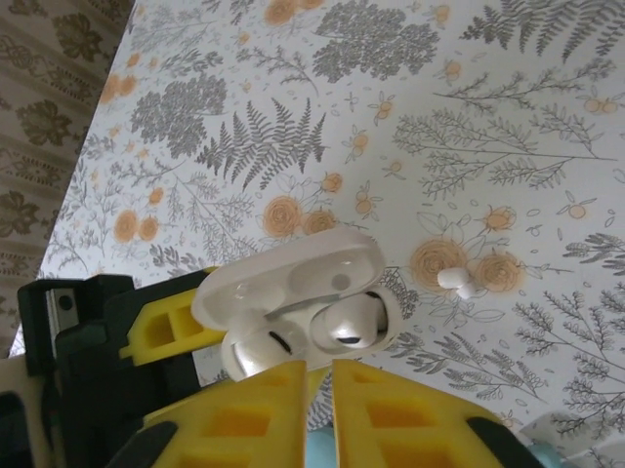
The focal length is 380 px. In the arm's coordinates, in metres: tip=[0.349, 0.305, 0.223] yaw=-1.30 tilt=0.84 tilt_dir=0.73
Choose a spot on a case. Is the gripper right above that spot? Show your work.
Case: at (294, 283)
Where the gripper would land: (447, 357)
Offset right in the image: about -0.012 m
Offset up in the image: about 0.025 m
Image right, in the arm's axes = (cos(yaw), sin(yaw)) = (cos(-1.30), sin(-1.30)) = (0.267, -0.964)
Image up, in the arm's axes = (-sin(yaw), cos(yaw)) = (0.964, 0.267)
Move = offset right * image right + offset up * image up = -0.012 * (0.267, -0.964) + 0.025 * (0.964, 0.267) = (0.021, 0.018) m
Goal = tip + move = (0.349, 0.305) + (0.021, 0.018) = (0.370, 0.323) m
Distance to move = sqrt(0.021^2 + 0.018^2) = 0.028 m
Lined up (within 0.02 m)? 0.028 >= 0.02, so no
